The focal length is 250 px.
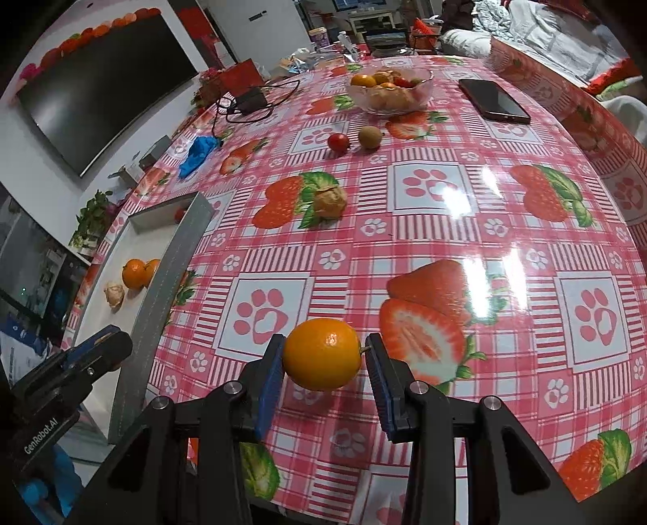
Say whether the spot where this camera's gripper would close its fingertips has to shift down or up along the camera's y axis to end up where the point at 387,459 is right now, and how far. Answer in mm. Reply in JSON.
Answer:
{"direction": "down", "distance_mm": 63}

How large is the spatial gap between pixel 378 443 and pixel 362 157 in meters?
0.251

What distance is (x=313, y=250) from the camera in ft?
0.636

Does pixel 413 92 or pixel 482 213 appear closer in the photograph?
pixel 482 213

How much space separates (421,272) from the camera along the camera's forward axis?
156 millimetres

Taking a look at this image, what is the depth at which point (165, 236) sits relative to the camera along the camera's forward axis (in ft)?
0.952

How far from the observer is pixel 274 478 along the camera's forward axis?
0.370ft

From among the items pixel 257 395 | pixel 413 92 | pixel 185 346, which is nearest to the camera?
pixel 257 395

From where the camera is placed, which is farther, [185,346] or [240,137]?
[240,137]

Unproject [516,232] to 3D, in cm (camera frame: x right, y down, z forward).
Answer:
(14.4, -3.3, 14.6)

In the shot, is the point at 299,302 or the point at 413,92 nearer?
the point at 299,302

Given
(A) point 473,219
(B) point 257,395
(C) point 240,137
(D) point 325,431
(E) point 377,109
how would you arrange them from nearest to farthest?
(B) point 257,395 < (D) point 325,431 < (A) point 473,219 < (E) point 377,109 < (C) point 240,137

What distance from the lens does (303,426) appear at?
128mm

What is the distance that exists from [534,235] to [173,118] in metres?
2.883

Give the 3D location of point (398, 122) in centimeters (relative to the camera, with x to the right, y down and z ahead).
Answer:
(9.1, -19.1, 26.0)

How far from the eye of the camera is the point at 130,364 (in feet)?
0.536

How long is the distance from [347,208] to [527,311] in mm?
161

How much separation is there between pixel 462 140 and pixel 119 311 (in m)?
0.470

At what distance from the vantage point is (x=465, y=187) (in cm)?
18.0

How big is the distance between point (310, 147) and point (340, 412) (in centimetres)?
28.4

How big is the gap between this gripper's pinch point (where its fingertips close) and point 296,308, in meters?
0.051

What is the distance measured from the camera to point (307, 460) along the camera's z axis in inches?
4.56

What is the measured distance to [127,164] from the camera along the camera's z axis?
4.284ft

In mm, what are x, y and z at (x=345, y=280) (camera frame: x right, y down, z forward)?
(13, 3, 171)

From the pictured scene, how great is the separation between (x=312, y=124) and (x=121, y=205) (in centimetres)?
181.3

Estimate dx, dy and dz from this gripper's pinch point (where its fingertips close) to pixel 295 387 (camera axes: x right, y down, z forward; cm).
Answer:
(-2.0, 3.2, 1.3)

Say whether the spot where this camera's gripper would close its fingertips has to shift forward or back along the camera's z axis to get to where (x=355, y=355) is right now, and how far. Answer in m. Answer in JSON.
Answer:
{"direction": "back", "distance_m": 0.026}
